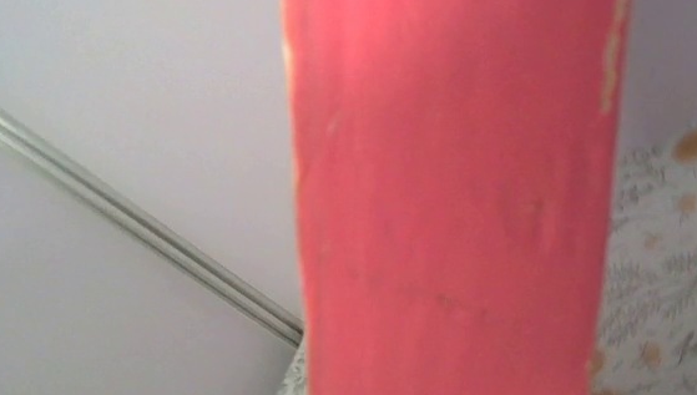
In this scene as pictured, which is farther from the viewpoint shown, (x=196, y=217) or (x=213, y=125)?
(x=196, y=217)

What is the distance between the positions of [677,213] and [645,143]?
10.6 centimetres

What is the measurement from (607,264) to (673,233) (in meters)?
0.06

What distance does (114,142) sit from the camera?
0.72 meters

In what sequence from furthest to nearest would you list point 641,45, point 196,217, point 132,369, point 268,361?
point 268,361, point 196,217, point 132,369, point 641,45

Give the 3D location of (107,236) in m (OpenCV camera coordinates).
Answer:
(-0.324, 0.053, 0.774)

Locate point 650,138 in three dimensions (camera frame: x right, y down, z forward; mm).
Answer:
(278, -54, 461)

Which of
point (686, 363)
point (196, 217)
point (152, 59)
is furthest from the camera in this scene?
point (196, 217)

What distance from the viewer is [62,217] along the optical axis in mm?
749

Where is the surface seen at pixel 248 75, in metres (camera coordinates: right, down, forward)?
(-0.100, -0.126, 0.570)

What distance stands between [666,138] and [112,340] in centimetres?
68.5

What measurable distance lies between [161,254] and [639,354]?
26.05 inches

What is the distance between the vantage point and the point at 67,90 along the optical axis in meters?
0.68

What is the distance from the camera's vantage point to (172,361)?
75.2 centimetres

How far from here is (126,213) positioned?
0.79 meters

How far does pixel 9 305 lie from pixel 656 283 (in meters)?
0.69

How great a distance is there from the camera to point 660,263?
1.195 feet

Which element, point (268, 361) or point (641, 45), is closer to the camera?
point (641, 45)

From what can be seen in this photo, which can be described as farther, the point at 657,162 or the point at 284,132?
the point at 284,132

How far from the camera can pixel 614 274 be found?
0.40 metres

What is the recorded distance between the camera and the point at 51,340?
68.1 centimetres

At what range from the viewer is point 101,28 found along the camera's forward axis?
0.59 m

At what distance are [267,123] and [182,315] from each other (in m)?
0.34
